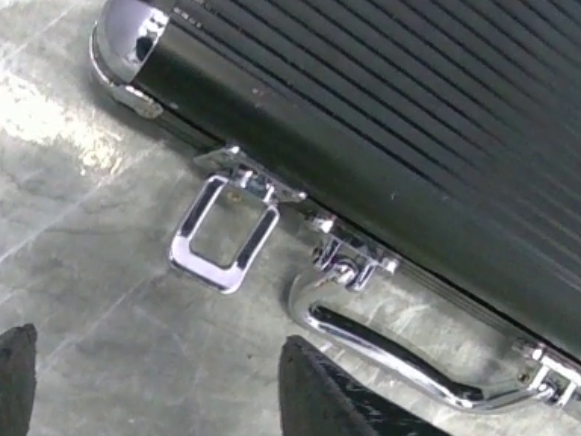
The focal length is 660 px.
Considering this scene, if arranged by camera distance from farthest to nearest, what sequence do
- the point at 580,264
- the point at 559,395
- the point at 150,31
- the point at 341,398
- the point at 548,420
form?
the point at 548,420
the point at 559,395
the point at 580,264
the point at 150,31
the point at 341,398

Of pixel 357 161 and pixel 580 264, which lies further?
pixel 580 264

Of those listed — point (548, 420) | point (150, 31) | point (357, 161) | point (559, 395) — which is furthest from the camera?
point (548, 420)

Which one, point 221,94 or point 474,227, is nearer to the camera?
point 221,94

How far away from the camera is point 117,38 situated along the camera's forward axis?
6.23 inches

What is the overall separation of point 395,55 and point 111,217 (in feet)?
0.35

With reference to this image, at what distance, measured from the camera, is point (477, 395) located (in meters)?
0.27

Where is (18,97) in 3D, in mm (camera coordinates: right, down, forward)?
(-89, -40, 207)

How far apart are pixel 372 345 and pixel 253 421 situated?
0.05m

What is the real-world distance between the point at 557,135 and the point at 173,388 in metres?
0.15

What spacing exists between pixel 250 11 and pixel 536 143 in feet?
0.30

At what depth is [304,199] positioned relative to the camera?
0.20 metres

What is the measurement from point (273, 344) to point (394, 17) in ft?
0.41

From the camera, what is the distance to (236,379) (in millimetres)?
241

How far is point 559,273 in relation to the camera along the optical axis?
0.673 ft

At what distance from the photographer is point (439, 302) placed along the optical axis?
0.884ft

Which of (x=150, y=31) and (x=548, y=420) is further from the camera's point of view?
(x=548, y=420)

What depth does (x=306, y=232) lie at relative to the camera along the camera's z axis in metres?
0.25

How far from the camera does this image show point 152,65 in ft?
0.53

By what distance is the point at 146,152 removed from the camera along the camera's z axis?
0.22 metres

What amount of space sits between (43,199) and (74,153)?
0.061 ft

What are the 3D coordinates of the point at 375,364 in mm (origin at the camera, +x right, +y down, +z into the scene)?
(32, 56, 256)

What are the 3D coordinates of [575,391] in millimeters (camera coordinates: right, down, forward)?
(104, 65, 257)
